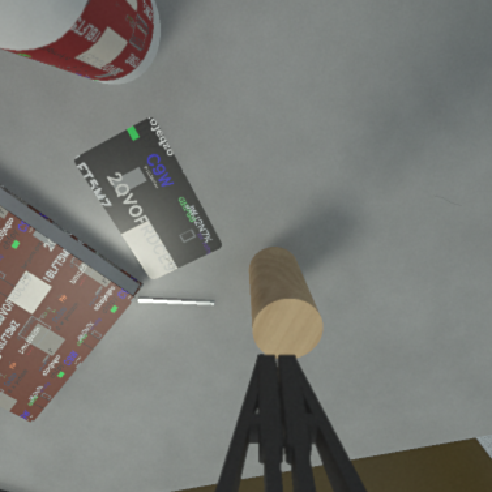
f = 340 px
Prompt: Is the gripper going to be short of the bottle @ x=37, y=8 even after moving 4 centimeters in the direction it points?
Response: Nope.

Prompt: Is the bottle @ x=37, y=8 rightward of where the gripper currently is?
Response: Nope.

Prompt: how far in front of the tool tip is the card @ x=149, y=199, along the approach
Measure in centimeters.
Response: 11.6

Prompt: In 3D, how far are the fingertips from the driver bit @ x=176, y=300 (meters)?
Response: 0.132

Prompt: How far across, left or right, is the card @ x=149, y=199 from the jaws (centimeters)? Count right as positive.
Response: -7.0

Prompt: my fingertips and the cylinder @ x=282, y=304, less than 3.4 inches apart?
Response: Yep.

